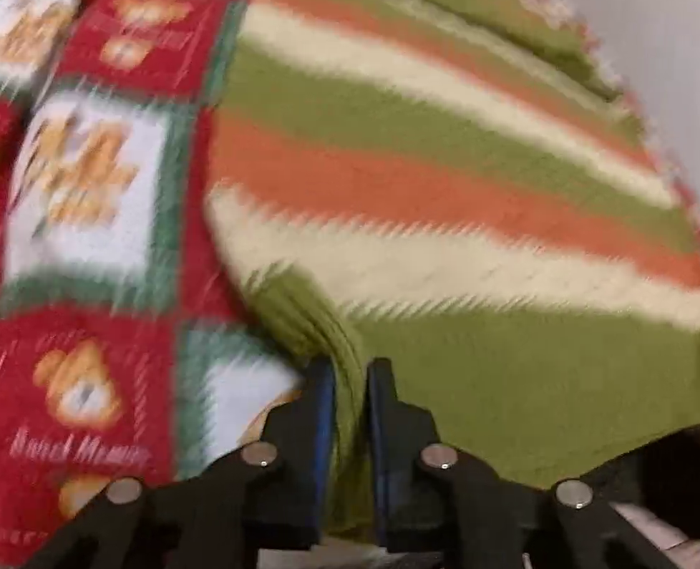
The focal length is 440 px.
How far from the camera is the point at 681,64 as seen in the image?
1.166 metres

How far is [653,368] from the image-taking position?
0.704 feet

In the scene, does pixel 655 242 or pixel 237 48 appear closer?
pixel 237 48

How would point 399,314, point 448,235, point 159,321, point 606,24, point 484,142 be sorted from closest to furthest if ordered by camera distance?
1. point 159,321
2. point 399,314
3. point 448,235
4. point 484,142
5. point 606,24

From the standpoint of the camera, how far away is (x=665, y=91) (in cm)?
125.6

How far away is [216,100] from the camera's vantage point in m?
0.168

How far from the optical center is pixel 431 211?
0.615 ft

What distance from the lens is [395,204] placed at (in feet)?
0.589

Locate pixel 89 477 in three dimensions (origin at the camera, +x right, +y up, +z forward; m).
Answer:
(-0.073, -0.056, 0.100)

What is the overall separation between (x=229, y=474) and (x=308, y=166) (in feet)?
0.407

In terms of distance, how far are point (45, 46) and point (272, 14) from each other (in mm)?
120

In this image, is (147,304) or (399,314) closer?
(147,304)

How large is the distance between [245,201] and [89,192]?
0.057 metres

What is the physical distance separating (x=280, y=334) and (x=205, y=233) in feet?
0.151

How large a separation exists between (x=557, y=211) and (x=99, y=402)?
0.246m

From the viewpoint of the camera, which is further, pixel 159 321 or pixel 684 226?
pixel 684 226

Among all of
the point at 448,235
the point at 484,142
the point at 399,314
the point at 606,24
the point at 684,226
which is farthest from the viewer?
the point at 606,24

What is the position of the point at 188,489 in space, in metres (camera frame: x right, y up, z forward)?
(-0.030, -0.039, 0.072)

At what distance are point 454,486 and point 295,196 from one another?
11.8 centimetres

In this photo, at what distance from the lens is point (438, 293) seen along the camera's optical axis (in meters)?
0.170

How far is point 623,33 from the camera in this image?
1404 millimetres

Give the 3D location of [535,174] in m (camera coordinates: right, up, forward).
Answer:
(0.112, 0.065, 0.242)

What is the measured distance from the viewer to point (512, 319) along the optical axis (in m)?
0.180
